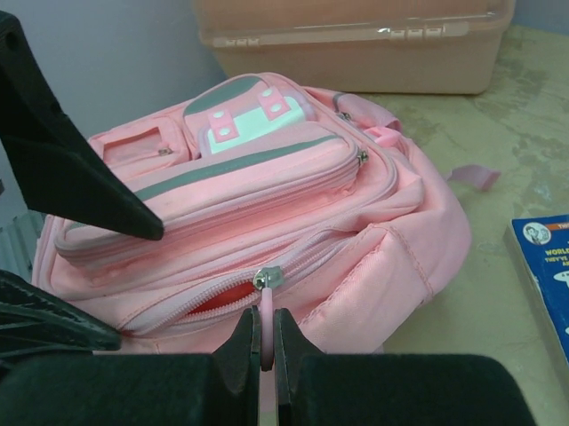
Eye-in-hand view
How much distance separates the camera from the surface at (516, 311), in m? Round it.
0.35 metres.

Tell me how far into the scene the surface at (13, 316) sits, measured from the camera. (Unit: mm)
145 millimetres.

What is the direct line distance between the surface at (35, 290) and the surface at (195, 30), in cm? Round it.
63 centimetres.

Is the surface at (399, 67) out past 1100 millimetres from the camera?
No.

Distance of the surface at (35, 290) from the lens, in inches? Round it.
6 inches.

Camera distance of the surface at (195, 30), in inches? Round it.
26 inches.

